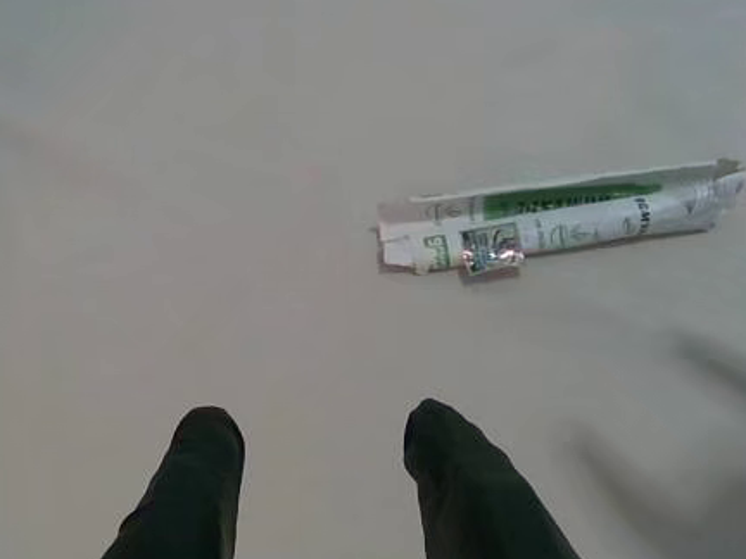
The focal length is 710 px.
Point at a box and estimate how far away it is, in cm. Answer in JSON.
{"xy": [558, 214], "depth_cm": 28.0}
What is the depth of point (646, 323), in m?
0.25
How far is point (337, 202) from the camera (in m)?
0.31
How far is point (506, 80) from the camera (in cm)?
33.5
